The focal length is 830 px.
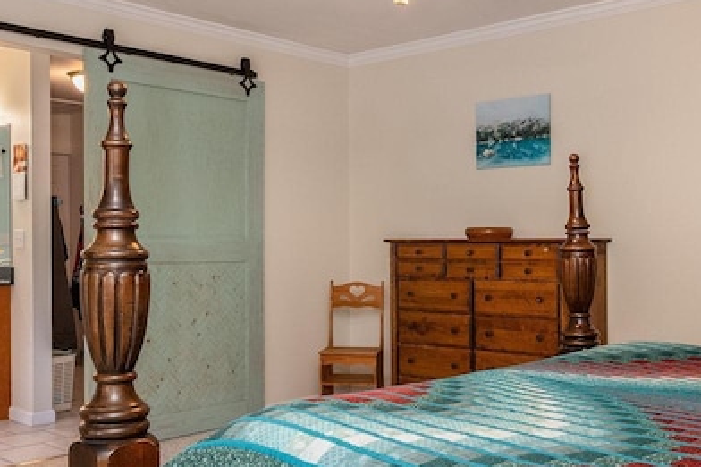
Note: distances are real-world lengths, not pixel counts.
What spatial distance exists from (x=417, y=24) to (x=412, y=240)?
1.28m

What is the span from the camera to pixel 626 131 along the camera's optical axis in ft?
14.7

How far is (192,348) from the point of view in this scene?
190 inches

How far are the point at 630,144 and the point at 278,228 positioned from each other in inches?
86.6

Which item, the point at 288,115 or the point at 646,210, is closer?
the point at 646,210

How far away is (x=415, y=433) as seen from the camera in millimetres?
1409

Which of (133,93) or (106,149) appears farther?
(133,93)

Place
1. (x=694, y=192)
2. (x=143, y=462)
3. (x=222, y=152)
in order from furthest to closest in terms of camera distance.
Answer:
(x=222, y=152) > (x=694, y=192) > (x=143, y=462)

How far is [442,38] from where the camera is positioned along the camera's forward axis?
5.23 meters

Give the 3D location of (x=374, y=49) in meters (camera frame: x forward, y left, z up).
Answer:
(5.56, -0.16, 1.22)

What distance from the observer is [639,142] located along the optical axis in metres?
4.43

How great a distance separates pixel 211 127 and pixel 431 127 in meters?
1.40

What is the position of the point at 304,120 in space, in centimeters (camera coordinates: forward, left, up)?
(551, 30, 74)

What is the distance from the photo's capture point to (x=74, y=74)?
5.42 meters

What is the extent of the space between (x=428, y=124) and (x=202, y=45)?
1488mm

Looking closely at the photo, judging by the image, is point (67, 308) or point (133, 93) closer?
point (133, 93)

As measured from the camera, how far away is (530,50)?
16.0 ft

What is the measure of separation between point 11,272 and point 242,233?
59.2 inches

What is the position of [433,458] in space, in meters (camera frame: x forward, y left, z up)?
(1.26, -0.13, -0.34)

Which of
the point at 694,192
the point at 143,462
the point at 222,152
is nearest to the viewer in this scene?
the point at 143,462

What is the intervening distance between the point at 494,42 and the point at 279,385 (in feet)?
8.25

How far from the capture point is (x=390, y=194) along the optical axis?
5577mm

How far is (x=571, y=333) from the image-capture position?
2.97 metres
